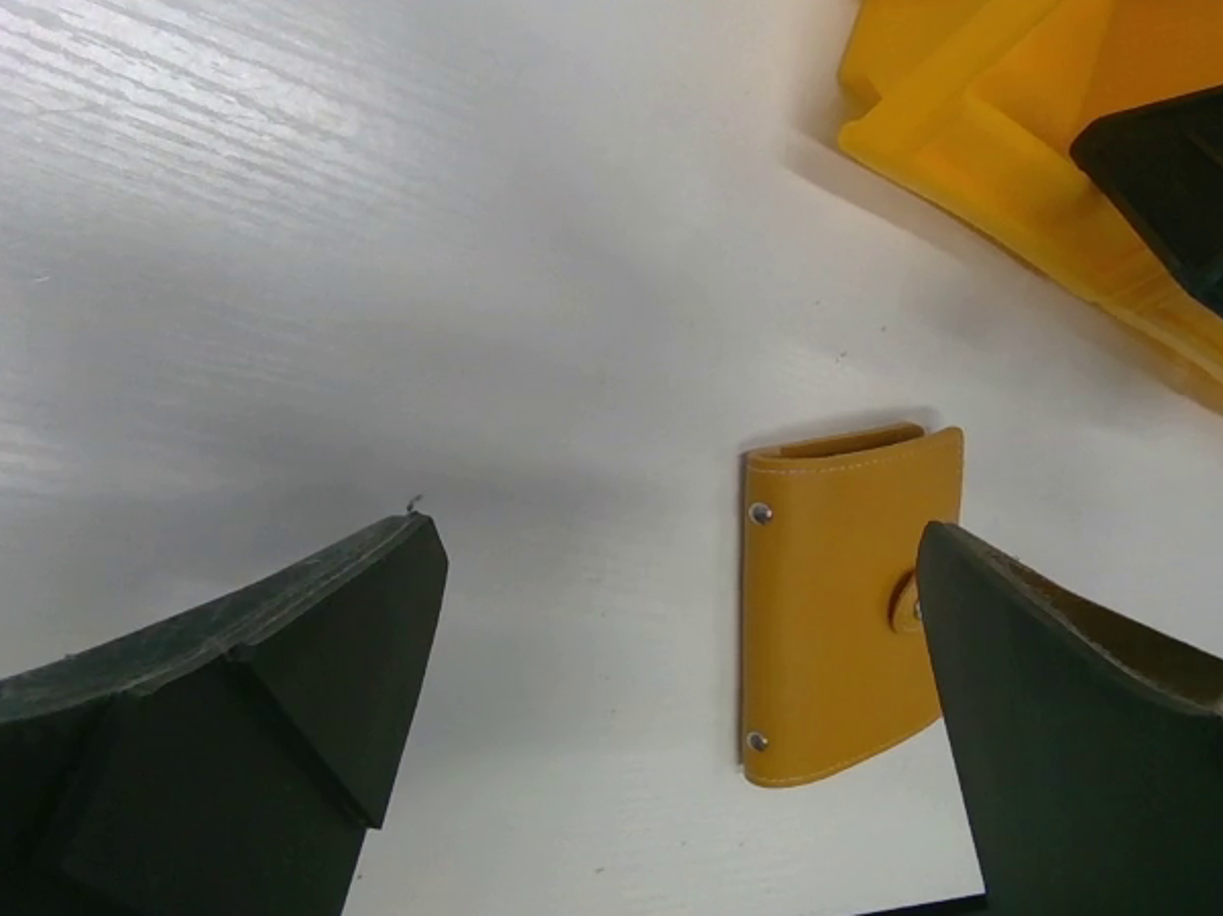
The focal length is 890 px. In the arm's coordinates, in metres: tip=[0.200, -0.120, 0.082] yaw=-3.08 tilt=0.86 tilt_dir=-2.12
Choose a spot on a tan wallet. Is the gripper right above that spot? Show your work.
Tan wallet: at (851, 489)
Where the gripper would land: (514, 449)
Error right in the picture ≈ 0.094 m
Error up in the picture ≈ -0.021 m
Picture right, in the arm's axes = (cos(yaw), sin(yaw)) = (cos(-3.08), sin(-3.08)) = (-0.998, -0.062)
Picture up, in the arm's axes = (-sin(yaw), cos(yaw)) = (0.062, -0.998)
Move = error right × picture right + error up × picture up = 0.094 × (-0.998, -0.062) + (-0.021) × (0.062, -0.998) = (-0.095, 0.015) m
New position = tip + move = (0.200, -0.120) + (-0.095, 0.015) = (0.105, -0.105) m
Length of the move = √((-0.095)² + 0.015²) = 0.096 m
Lined up (within 0.02 m)? 0.096 ≥ 0.02, so no
